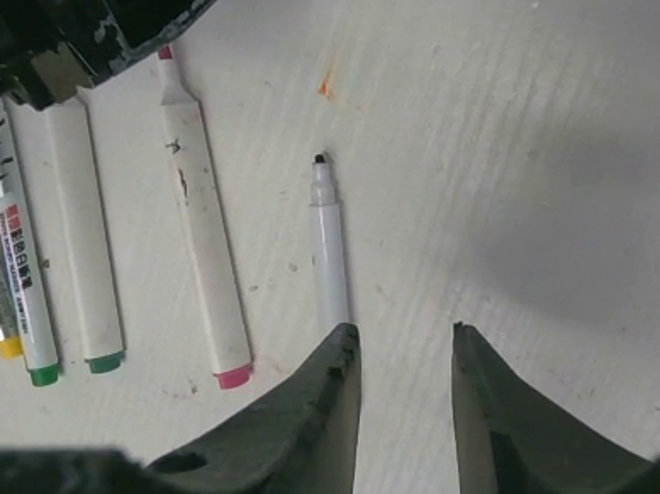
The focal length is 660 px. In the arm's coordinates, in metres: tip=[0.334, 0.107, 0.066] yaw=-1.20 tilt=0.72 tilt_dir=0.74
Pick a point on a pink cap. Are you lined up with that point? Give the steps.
Pink cap: pixel (234, 377)
Where the gripper would land if lowered vertically: (458, 286)
Gap right in the picture ≈ -0.074 m
Gap up in the picture ≈ -0.035 m
Picture right, in the arm's axes = (cos(yaw), sin(yaw)) = (cos(-1.20), sin(-1.20)) = (0.362, -0.932)
Picture up, in the arm's axes = (-sin(yaw), cos(yaw)) = (0.932, 0.362)
Move = gap right × picture right + gap up × picture up = -0.074 × (0.362, -0.932) + (-0.035) × (0.932, 0.362) = (-0.059, 0.056) m
Goal = tip + move = (0.334, 0.107) + (-0.059, 0.056) = (0.275, 0.163) m
Distance to move = √((-0.059)² + 0.056²) = 0.081 m
Lined up (within 0.02 m)? 0.081 ≥ 0.02, so no
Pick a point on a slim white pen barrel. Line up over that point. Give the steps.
Slim white pen barrel: pixel (68, 126)
Where the gripper would land if lowered vertically: (458, 286)
Gap right in the picture ≈ -0.130 m
Gap up in the picture ≈ 0.046 m
Picture right, in the arm's axes = (cos(yaw), sin(yaw)) = (cos(-1.20), sin(-1.20)) = (0.362, -0.932)
Picture up, in the arm's axes = (-sin(yaw), cos(yaw)) = (0.932, 0.362)
Move = gap right × picture right + gap up × picture up = -0.130 × (0.362, -0.932) + 0.046 × (0.932, 0.362) = (-0.004, 0.138) m
Goal = tip + move = (0.334, 0.107) + (-0.004, 0.138) = (0.330, 0.245) m
Distance to move = √((-0.004)² + 0.138²) = 0.138 m
Lined up before the move (within 0.02 m)? 0.138 ≥ 0.02, so no
